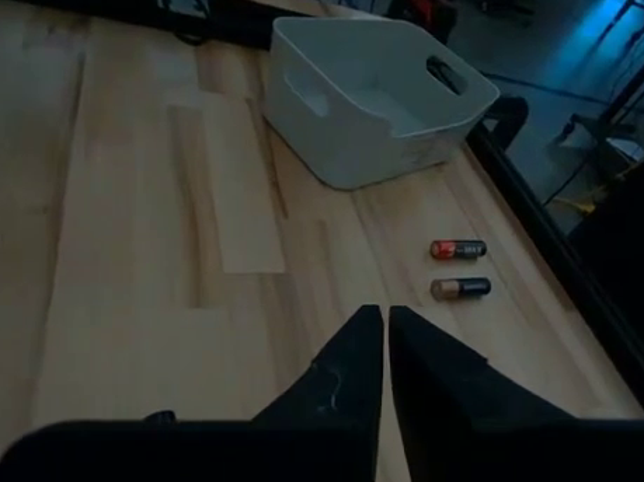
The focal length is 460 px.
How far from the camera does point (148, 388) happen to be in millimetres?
229

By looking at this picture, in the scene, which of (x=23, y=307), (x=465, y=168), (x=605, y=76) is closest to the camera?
(x=23, y=307)

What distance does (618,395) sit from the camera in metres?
0.324

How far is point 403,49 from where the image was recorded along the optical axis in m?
0.487

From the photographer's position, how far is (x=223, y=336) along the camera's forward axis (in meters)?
0.260

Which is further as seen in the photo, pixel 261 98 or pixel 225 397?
pixel 261 98

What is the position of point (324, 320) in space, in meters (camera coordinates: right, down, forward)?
(0.002, 0.051, 0.289)

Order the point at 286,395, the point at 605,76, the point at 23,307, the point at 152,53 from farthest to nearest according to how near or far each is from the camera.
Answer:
the point at 605,76
the point at 152,53
the point at 23,307
the point at 286,395

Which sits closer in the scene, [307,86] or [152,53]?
[307,86]

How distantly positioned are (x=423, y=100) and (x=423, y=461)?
18.20 inches

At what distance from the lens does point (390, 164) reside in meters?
0.389

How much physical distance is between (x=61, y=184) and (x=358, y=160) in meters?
0.208

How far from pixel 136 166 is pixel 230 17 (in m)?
0.252

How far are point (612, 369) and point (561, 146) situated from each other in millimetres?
2774

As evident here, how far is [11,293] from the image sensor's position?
0.240 meters

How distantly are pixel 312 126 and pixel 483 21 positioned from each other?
165.32 inches

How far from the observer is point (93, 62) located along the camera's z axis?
39.4cm

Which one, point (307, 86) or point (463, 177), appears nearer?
point (307, 86)

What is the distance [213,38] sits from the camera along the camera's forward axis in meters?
0.484

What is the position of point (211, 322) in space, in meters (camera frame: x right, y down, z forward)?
(-0.064, 0.047, 0.264)

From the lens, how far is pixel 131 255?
27.8 centimetres

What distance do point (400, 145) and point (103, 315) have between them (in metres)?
0.249

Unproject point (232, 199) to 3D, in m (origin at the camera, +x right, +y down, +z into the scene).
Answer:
(-0.065, -0.030, 0.336)
